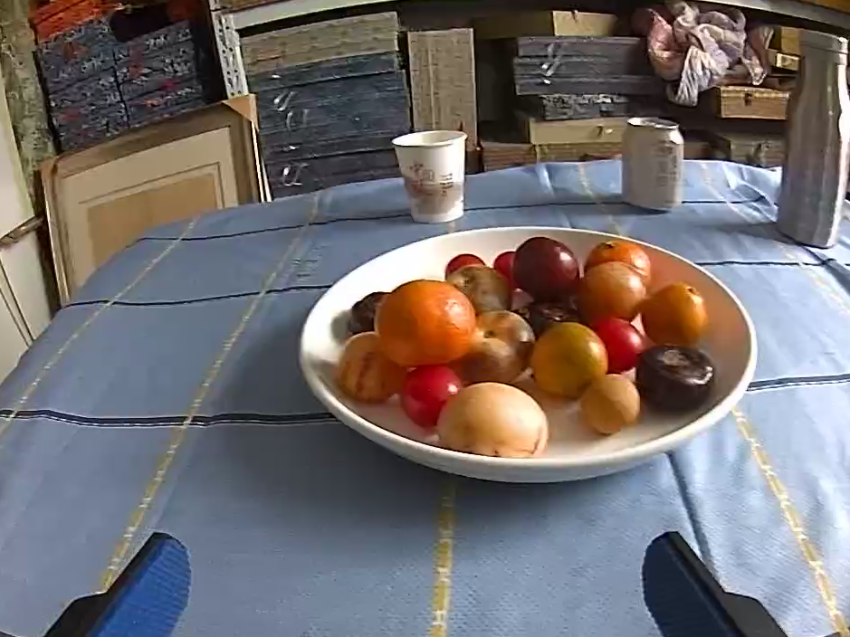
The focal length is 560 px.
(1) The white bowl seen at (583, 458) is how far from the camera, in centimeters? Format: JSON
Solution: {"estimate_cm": 20.3}
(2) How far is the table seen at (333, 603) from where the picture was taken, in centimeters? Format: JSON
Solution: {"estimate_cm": 20.8}
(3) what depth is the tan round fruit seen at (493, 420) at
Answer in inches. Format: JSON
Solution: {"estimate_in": 8.7}
